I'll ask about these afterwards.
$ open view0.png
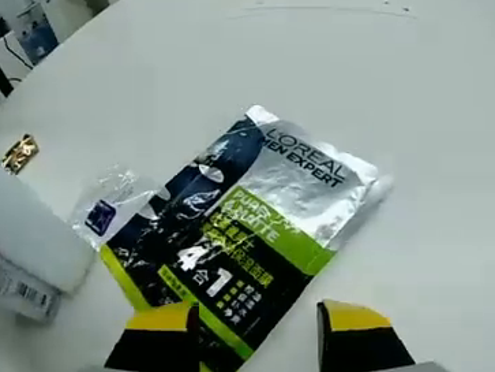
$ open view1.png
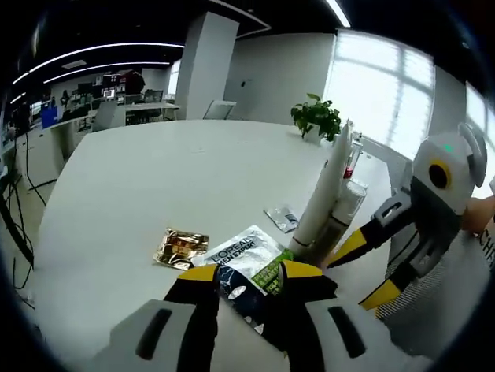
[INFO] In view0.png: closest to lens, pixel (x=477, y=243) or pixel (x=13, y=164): pixel (x=477, y=243)
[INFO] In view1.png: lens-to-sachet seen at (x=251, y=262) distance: 8 in
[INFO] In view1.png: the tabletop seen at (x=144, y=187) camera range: 11 in
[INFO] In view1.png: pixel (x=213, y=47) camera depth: 81 in
